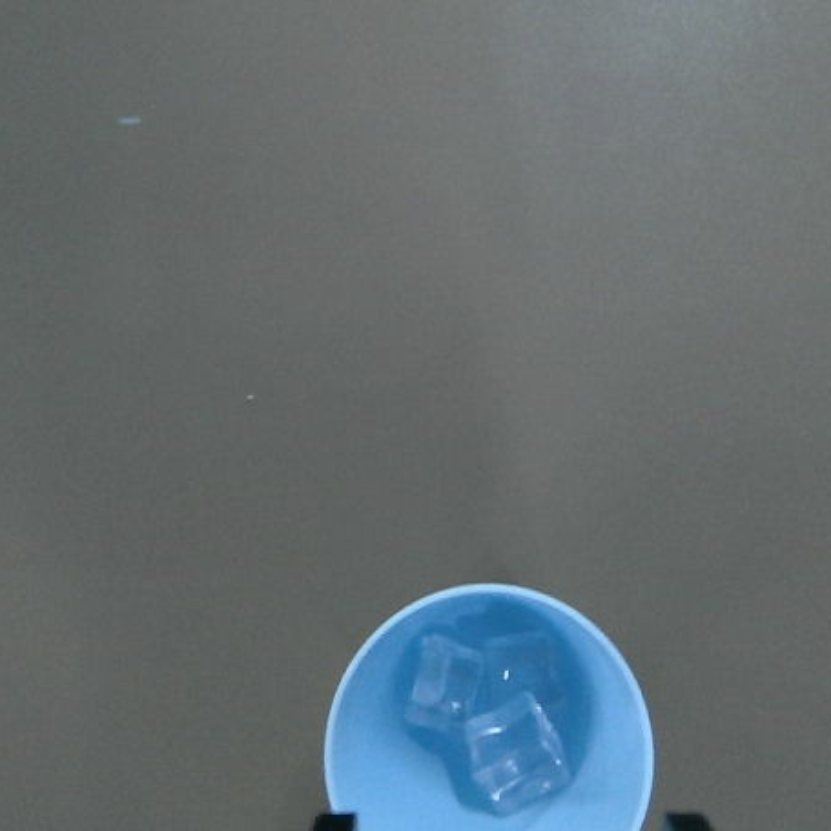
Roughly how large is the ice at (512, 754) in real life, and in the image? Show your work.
True span ~ 2.9 cm
Opposite edges: (471, 775), (555, 733)
Span in pixels = sqrt((555 - 471)**2 + (775 - 733)**2) = 94 px
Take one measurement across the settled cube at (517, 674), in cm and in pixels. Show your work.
True span ~ 2.3 cm
Opposite edges: (485, 678), (557, 670)
Span in pixels = sqrt((557 - 485)**2 + (678 - 670)**2) = 72 px
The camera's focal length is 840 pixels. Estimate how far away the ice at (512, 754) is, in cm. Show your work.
Distance from the camera = focal length * true span / span in pixels = 840 * 2.9 / 94 = 25.9 cm
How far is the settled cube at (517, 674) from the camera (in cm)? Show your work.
Distance from the camera = focal length * true span / span in pixels = 840 * 2.3 / 72 = 26.8 cm
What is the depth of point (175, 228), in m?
0.31
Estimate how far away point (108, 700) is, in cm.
28.4
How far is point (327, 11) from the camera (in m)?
0.32
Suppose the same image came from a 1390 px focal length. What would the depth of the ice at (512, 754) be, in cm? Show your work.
Distance from the camera = focal length * true span / span in pixels = 1390 * 2.9 / 94 = 42.9 cm
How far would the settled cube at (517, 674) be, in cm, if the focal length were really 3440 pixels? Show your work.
Distance from the camera = focal length * true span / span in pixels = 3440 * 2.3 / 72 = 109.9 cm
